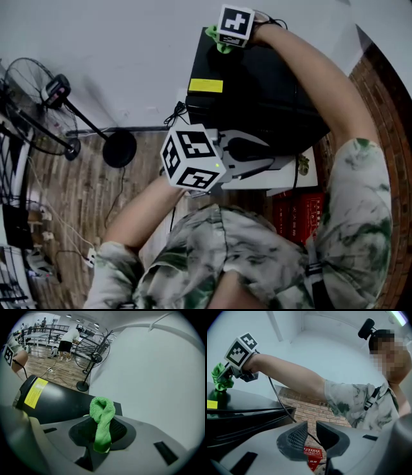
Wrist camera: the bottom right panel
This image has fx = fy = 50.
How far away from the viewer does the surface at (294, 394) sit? Roughly 76.9 cm.
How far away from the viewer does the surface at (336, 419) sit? Roughly 73.2 cm.
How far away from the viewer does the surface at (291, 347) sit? Roughly 76.0 cm.
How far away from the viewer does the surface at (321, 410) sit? Roughly 74.8 cm.
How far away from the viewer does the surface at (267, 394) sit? Roughly 64.1 cm.
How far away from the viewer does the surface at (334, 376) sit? Roughly 68.3 cm.
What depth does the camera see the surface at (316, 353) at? Roughly 73.8 cm.
